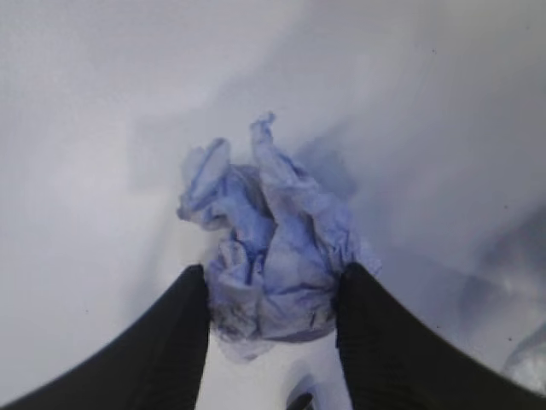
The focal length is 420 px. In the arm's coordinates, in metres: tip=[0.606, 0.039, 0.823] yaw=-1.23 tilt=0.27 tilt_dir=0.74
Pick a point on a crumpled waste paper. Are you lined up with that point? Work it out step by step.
Crumpled waste paper: pixel (272, 255)
Where the gripper would land: (270, 276)
Error right in the image ~ 0.001 m
Error up in the image ~ 0.009 m
Image right, in the arm's axes = (cos(yaw), sin(yaw)) = (cos(-1.23), sin(-1.23)) = (0.334, -0.942)
Image up, in the arm's axes = (-sin(yaw), cos(yaw)) = (0.942, 0.334)
Move = error right * image right + error up * image up = 0.001 * (0.334, -0.942) + 0.009 * (0.942, 0.334) = (0.009, 0.002) m
Goal = tip + move = (0.606, 0.039) + (0.009, 0.002) = (0.615, 0.041) m
Length of the move = sqrt(0.009**2 + 0.002**2) = 0.009 m
Lined up (within 0.02 m)? 0.009 < 0.02, so yes
